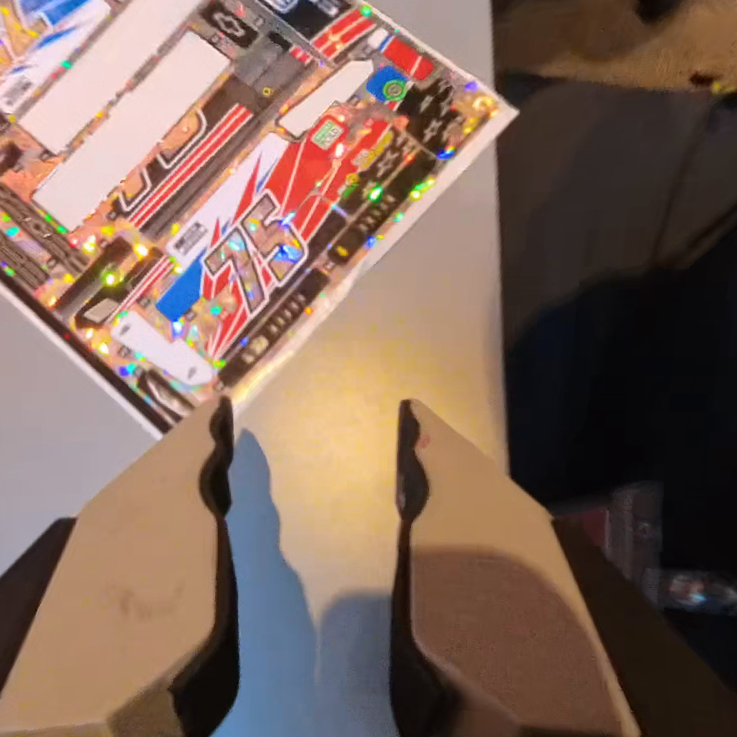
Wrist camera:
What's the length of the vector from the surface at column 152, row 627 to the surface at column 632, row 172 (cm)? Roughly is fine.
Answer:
Somewhere around 30 cm.
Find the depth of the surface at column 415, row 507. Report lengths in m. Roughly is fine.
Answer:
I'd say 0.10 m.
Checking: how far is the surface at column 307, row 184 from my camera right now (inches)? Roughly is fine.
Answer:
About 8 in from the camera.
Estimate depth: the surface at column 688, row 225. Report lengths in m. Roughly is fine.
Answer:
Depth: 0.28 m.
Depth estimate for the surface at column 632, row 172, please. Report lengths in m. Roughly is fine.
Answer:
Around 0.29 m.
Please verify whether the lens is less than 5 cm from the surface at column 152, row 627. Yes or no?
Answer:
No
